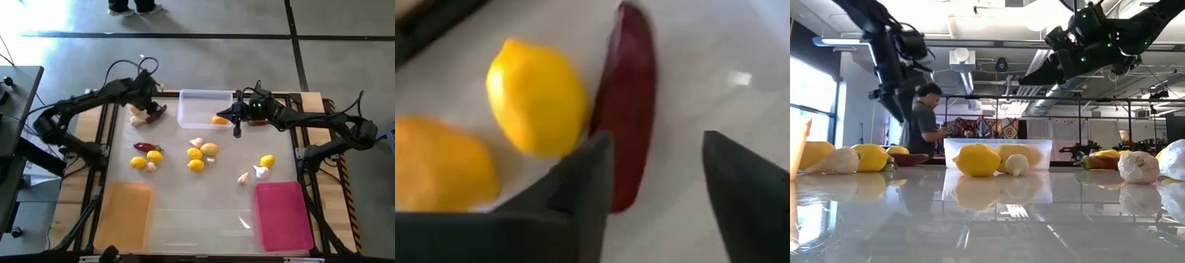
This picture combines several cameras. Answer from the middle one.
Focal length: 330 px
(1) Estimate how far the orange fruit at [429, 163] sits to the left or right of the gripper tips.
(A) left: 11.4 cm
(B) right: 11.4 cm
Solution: A
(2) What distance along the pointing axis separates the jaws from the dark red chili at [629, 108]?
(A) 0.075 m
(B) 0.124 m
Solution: A
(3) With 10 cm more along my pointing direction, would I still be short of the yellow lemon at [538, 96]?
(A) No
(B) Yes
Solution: A
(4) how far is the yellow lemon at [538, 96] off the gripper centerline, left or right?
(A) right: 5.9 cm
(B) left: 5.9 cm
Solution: B
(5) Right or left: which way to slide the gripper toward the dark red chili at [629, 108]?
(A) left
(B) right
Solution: A
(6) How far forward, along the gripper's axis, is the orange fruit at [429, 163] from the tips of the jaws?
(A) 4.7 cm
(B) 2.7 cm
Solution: A
